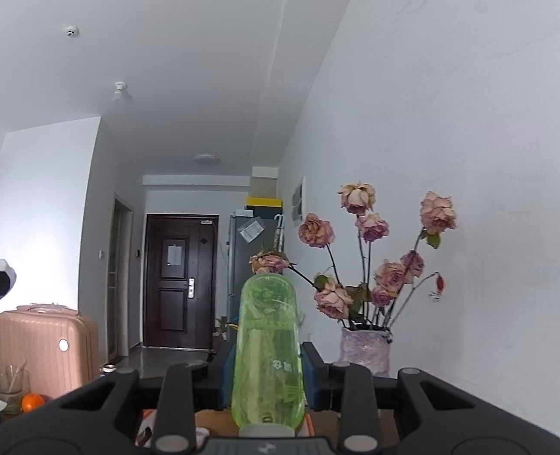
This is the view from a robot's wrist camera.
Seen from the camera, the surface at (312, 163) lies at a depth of 2.22 metres.
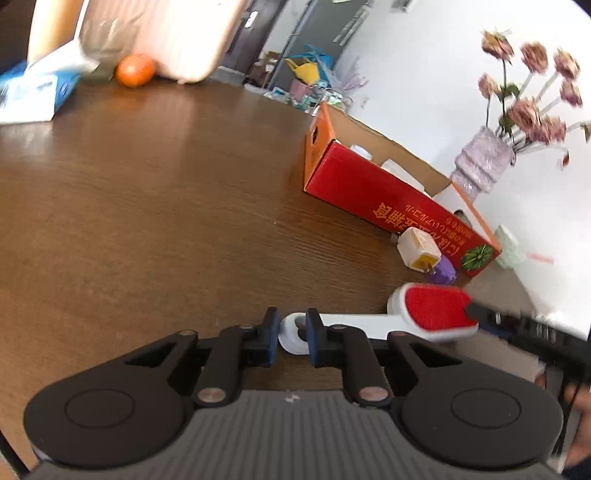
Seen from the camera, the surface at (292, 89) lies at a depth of 2.44 metres.
